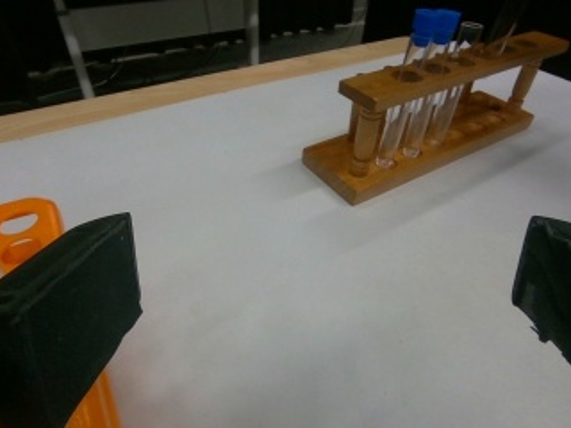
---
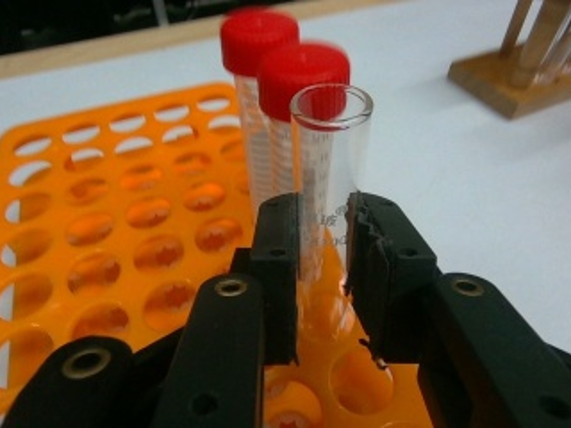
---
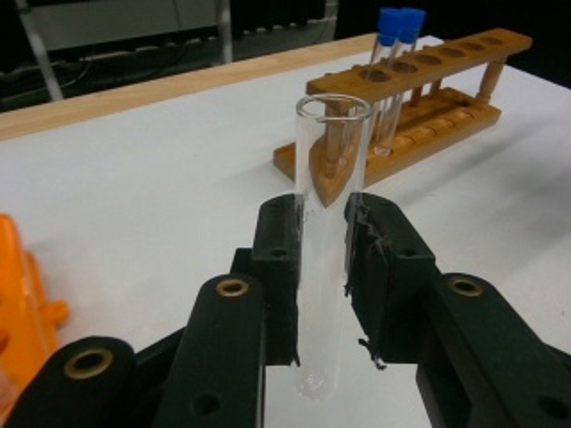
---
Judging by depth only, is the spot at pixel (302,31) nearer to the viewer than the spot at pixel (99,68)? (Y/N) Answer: N
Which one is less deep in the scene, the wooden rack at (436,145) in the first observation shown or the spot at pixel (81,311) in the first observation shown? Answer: the spot at pixel (81,311) in the first observation shown
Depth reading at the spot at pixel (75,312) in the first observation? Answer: about 6.6 centimeters
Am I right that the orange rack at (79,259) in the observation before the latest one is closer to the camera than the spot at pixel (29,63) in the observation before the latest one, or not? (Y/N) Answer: Y
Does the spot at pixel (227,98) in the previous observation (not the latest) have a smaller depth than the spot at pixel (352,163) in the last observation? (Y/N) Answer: N
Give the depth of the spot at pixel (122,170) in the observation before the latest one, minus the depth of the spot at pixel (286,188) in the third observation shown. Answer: -13.5 centimeters
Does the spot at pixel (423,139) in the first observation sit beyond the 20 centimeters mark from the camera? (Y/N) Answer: Y
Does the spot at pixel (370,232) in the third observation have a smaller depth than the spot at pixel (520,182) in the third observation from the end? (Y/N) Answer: Y
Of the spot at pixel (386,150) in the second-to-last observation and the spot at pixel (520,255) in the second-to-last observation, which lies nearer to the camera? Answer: the spot at pixel (520,255) in the second-to-last observation
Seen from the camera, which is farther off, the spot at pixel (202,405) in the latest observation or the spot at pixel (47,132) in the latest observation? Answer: the spot at pixel (47,132) in the latest observation
